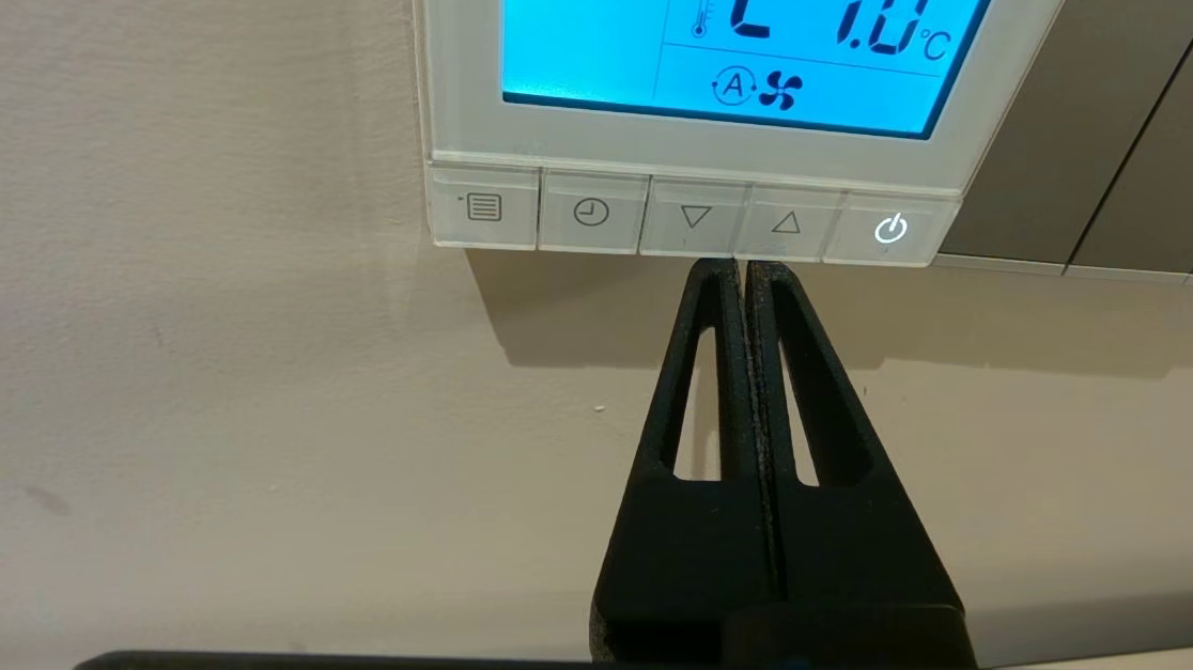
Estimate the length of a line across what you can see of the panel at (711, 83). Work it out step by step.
Real size ≈ 8.9 cm
Endpoints: (423, 83), (1020, 83)
Size in the image = 1020 − 423 = 597 px
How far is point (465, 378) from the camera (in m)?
0.151
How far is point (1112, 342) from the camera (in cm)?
17.9
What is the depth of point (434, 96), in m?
0.096
